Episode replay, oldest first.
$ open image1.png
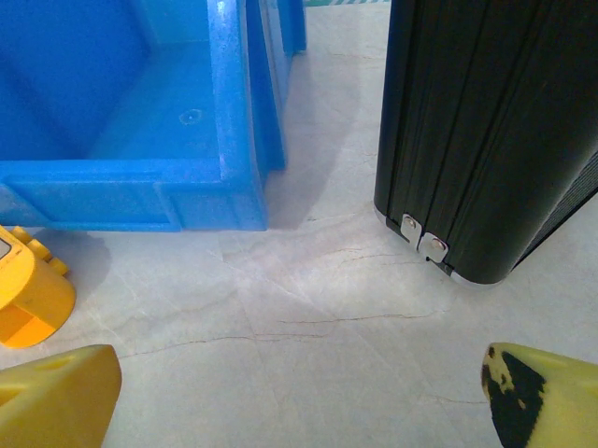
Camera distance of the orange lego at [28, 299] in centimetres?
approx. 15 cm
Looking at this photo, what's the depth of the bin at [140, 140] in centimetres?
approx. 25 cm
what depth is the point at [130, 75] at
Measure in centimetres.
approx. 30 cm
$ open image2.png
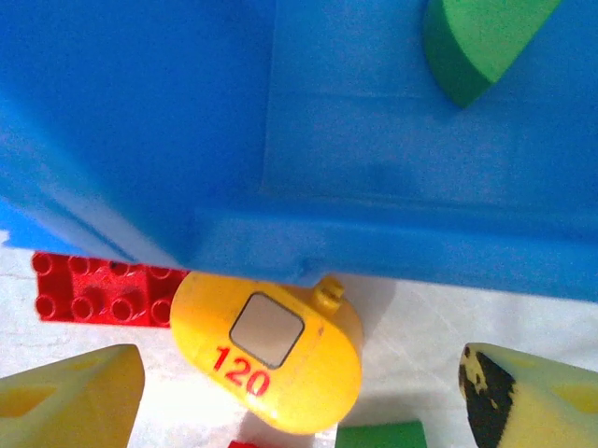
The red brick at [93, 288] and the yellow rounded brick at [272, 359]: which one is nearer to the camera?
the yellow rounded brick
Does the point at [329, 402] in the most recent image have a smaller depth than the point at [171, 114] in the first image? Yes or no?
yes
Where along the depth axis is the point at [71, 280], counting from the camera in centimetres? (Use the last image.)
approx. 14 cm
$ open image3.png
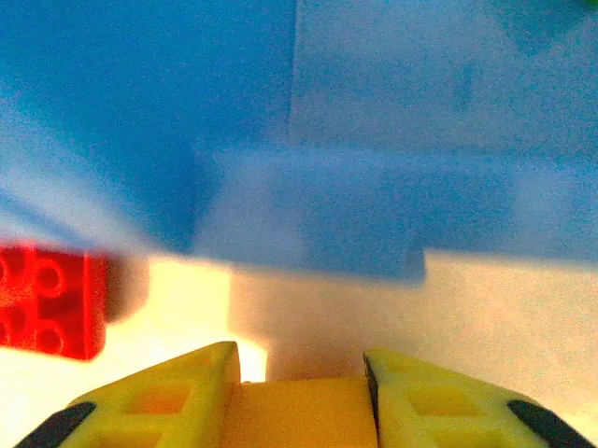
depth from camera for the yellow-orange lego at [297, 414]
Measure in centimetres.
approx. 7 cm
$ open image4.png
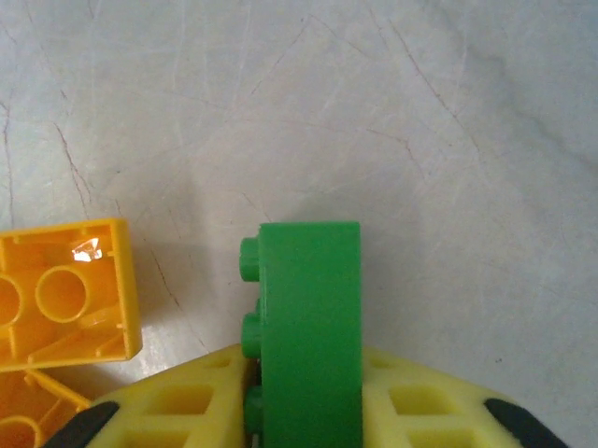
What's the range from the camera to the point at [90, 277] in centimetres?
approx. 8 cm
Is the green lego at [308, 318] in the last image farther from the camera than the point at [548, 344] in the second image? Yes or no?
no
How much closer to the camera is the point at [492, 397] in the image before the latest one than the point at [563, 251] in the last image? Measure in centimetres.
3 cm
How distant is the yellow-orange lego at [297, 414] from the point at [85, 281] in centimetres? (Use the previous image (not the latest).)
approx. 6 cm
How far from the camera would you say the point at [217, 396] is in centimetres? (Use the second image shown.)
approx. 15 cm
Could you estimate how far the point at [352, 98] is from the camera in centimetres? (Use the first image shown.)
approx. 26 cm
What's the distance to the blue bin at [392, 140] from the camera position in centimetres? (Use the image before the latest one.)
approx. 9 cm
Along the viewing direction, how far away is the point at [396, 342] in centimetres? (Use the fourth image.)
approx. 10 cm
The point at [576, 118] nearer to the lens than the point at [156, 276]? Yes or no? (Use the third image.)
yes
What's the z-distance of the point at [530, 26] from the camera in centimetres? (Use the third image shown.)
approx. 8 cm
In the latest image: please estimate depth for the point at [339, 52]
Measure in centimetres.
approx. 10 cm
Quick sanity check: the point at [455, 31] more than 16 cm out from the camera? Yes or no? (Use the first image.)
no
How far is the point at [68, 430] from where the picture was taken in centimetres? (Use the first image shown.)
approx. 7 cm
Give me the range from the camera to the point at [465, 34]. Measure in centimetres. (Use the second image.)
approx. 9 cm
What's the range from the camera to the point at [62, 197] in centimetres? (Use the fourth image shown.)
approx. 10 cm
